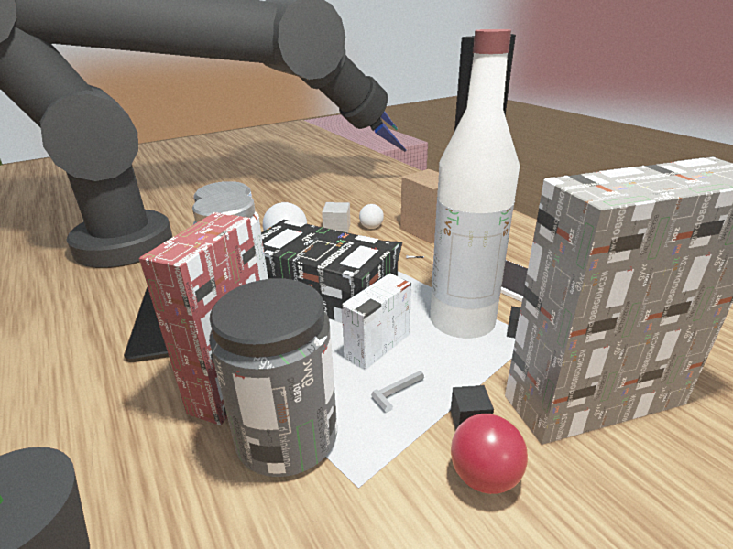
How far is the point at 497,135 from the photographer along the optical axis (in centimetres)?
42.0

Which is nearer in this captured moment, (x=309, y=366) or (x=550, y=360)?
(x=309, y=366)

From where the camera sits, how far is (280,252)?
1.825 feet

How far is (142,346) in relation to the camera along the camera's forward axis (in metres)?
0.51

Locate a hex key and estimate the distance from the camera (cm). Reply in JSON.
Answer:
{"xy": [394, 389], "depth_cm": 44.4}

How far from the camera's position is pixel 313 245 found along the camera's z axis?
56.9cm

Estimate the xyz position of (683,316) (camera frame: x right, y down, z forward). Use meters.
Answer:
(0.246, 0.032, 0.363)

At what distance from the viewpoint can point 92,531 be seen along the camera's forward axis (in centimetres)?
33.9

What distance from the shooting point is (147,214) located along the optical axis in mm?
750

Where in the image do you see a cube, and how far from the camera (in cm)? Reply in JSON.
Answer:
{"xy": [336, 216], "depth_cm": 73.7}

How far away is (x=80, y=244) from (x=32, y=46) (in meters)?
0.25

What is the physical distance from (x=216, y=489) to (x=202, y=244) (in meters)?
0.19

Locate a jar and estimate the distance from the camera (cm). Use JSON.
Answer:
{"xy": [276, 374], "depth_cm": 31.4}

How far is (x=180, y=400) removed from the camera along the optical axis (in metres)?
0.45

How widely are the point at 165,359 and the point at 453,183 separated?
1.146 ft

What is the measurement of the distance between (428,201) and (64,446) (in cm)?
52.0

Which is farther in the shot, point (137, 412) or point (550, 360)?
point (137, 412)

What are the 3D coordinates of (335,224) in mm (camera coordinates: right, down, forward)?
(-49, -79, 744)

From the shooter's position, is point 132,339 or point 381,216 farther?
point 381,216

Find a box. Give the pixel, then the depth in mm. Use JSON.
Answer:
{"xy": [376, 320], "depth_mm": 462}

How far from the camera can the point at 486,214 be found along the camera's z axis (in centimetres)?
44.2
